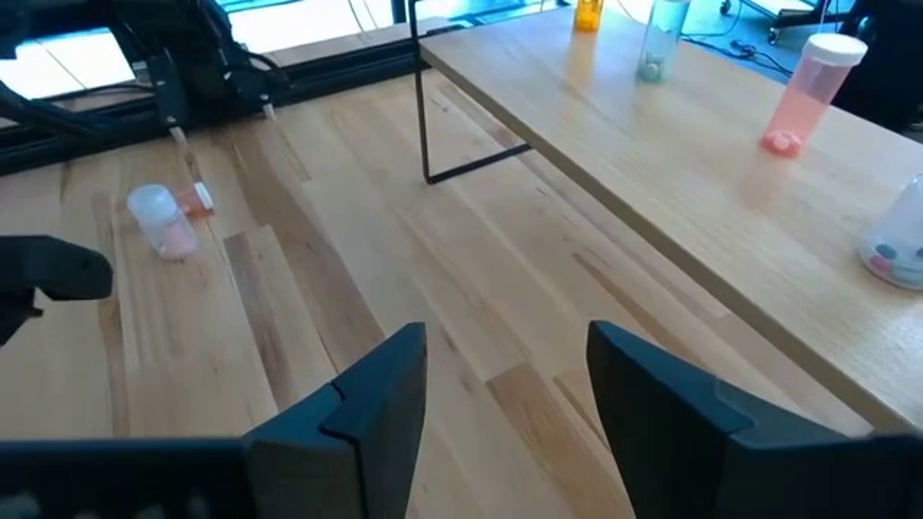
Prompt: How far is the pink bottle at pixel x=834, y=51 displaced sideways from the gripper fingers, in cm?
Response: right by 17.0 centimeters

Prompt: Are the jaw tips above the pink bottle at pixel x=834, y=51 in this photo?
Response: no

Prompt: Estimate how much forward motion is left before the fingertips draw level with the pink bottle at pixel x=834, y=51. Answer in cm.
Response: approximately 15.8 centimeters

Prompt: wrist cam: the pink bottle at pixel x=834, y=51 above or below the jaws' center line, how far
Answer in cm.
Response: up by 7.3 centimeters

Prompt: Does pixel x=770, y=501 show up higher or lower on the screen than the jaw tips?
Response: lower

